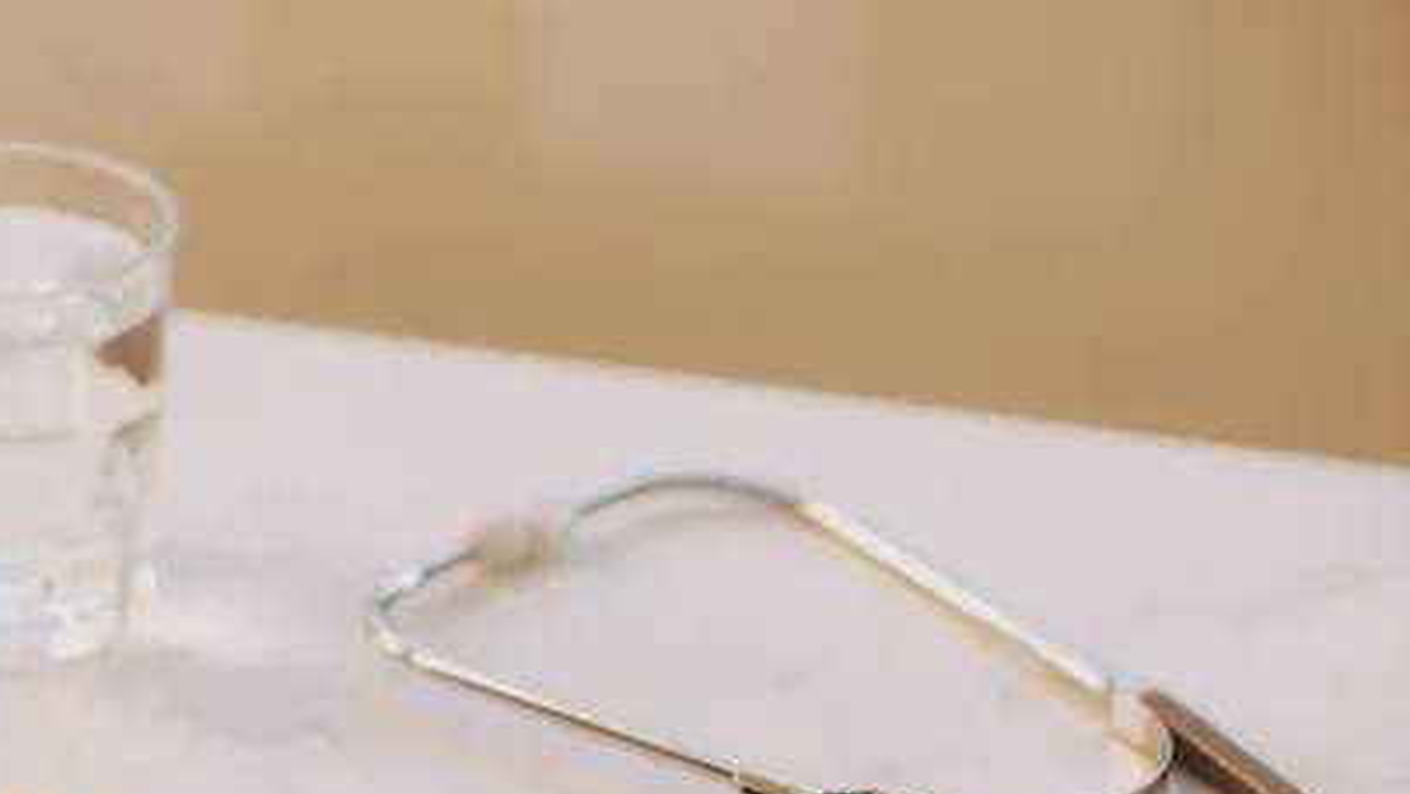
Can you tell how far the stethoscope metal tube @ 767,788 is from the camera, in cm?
87.1
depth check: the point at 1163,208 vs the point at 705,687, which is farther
point at 1163,208
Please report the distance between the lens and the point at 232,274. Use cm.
120.8
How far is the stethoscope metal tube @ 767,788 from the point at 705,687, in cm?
5.4
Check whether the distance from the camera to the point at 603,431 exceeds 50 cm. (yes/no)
Yes.
